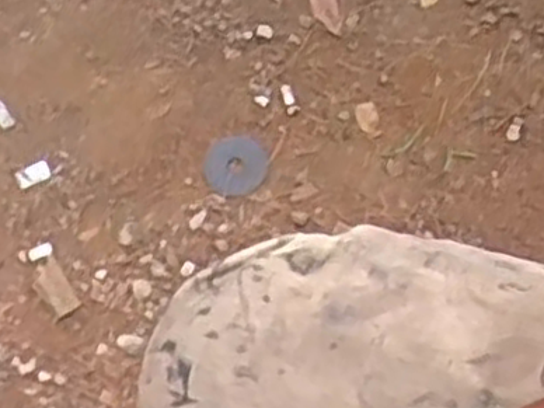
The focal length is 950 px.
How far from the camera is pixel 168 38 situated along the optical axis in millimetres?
958

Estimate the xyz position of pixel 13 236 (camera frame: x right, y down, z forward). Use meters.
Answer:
(-0.235, 0.029, 0.899)

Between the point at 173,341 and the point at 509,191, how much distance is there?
1.490 ft

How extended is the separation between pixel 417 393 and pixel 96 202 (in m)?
0.485

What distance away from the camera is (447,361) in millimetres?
498

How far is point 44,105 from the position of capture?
93.4 cm

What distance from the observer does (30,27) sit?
96.2 cm

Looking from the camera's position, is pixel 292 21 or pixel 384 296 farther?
pixel 292 21

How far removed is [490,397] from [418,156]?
44.5 cm

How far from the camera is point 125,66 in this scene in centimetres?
95.0

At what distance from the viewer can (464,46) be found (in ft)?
3.106

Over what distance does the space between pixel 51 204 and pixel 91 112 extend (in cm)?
9.7

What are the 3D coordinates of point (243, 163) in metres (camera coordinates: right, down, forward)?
(-0.027, -0.039, 0.918)

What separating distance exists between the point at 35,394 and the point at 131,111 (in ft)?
0.906

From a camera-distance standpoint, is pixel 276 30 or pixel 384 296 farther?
pixel 276 30

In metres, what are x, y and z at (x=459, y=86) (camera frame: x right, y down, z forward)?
(0.188, -0.118, 0.936)

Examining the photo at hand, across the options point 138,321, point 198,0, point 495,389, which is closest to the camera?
point 495,389

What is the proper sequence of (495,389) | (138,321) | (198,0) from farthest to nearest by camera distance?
1. (198,0)
2. (138,321)
3. (495,389)

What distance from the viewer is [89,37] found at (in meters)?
0.958

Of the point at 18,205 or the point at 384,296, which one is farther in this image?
the point at 18,205

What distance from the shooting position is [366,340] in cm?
51.3

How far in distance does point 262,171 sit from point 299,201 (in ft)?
0.148

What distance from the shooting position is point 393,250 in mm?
543
